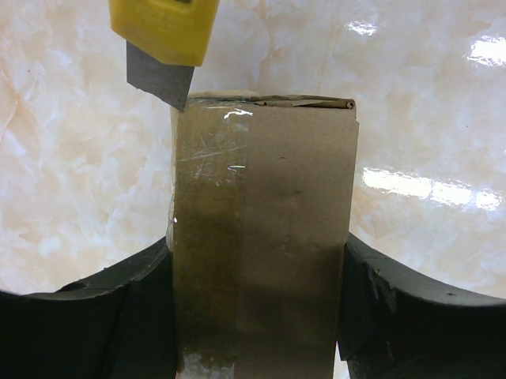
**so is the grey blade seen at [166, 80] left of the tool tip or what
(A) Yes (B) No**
(A)

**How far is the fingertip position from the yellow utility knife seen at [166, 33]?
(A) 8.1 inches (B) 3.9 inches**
(B)

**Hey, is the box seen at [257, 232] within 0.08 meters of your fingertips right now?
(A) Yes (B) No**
(A)

